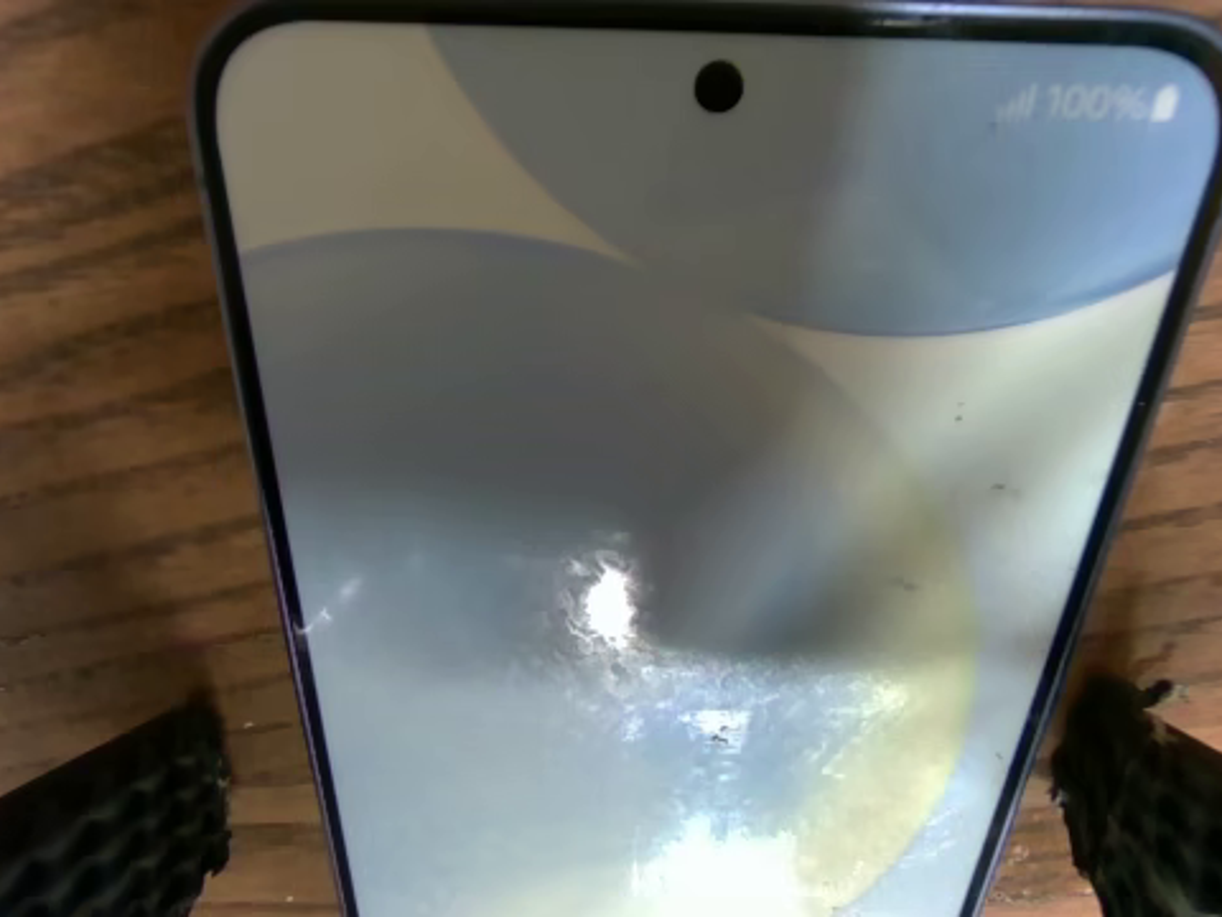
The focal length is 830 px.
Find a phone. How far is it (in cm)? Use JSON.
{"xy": [711, 278], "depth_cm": 6.3}
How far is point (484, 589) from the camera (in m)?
0.076
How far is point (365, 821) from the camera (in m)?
0.091
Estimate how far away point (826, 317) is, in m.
0.065
